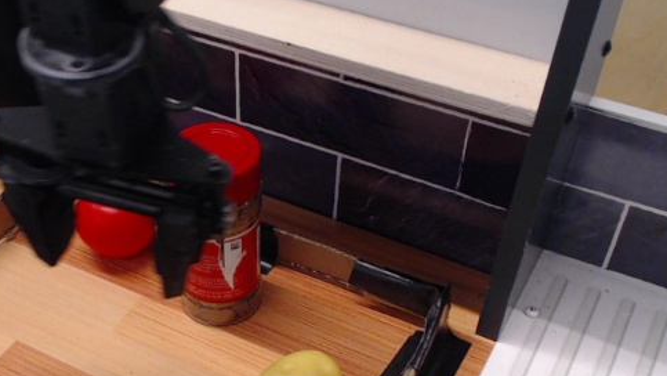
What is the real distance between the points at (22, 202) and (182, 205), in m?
0.067
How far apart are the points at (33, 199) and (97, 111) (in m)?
0.063
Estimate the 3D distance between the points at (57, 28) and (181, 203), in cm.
7.9
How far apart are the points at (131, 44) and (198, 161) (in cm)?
5.0
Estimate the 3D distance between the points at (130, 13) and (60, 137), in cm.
6.0
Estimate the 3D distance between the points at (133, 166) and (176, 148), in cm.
1.8
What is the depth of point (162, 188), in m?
0.324
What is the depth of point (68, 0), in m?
0.252
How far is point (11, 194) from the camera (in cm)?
33.0
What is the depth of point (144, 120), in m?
0.315
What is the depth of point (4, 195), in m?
0.332
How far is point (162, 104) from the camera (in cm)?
32.7
